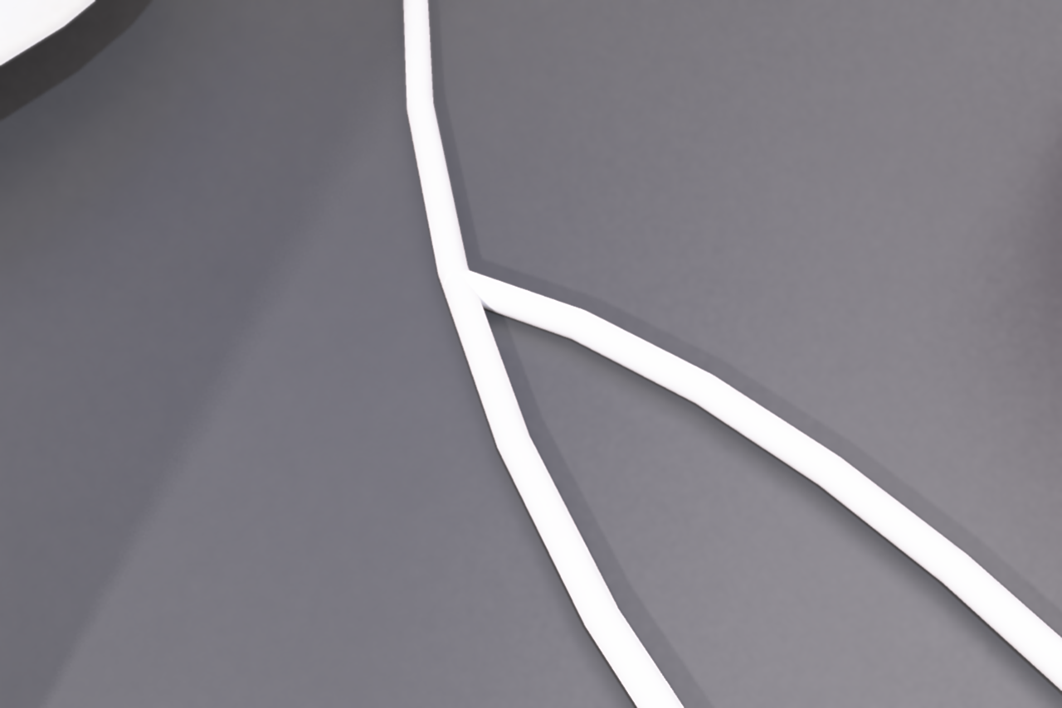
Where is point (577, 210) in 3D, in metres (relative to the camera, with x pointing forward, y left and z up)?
(0.324, -0.008, 0.026)

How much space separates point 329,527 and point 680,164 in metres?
0.107

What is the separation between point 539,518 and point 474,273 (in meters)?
0.058

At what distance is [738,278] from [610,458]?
0.049 metres

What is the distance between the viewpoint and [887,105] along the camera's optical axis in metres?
0.345

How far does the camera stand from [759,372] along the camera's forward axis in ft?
0.950

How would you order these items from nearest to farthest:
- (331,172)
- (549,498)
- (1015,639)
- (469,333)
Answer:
1. (1015,639)
2. (549,498)
3. (469,333)
4. (331,172)

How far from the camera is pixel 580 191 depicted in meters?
0.328

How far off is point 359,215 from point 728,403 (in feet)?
0.281

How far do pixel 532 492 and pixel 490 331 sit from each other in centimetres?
3.9

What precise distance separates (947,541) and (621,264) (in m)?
0.084

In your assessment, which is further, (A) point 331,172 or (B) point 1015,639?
(A) point 331,172

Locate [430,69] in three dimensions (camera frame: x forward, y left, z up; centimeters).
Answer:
(35.5, 2.0, 5.7)

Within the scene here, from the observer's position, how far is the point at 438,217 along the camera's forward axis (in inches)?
12.43

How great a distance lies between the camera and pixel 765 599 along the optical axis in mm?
254

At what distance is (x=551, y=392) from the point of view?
0.288 meters

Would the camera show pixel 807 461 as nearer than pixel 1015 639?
No

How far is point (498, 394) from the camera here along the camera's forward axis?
0.920 ft

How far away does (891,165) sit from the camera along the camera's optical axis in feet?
1.084

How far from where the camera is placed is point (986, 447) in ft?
0.901

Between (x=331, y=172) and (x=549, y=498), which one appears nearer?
(x=549, y=498)

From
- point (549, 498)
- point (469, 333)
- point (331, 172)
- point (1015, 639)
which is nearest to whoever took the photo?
point (1015, 639)

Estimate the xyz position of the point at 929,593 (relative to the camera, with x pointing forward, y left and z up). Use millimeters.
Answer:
(253, -57, -34)
